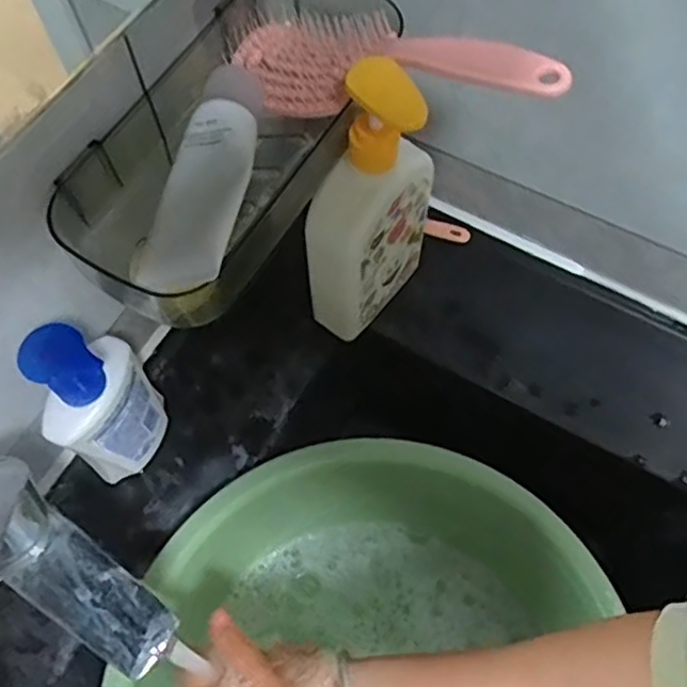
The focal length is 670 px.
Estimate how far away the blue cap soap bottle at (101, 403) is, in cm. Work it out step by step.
Endpoints: (45, 324), (138, 473)
Actual span ≈ 11.5 cm
Span in pixels = sqrt((138 - 45)^2 + (473 - 324)^2) = 176 px
Distance = focal length * actual span / span in pixels = 670 * 11.5 / 176 = 43.8 cm
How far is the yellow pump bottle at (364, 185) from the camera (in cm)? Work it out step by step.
Endpoints: (391, 59), (344, 341)
Actual span ≈ 19.1 cm
Span in pixels = sqrt((391 - 344)^2 + (341 - 59)^2) = 286 px
Distance = focal length * actual span / span in pixels = 670 * 19.1 / 286 = 44.7 cm
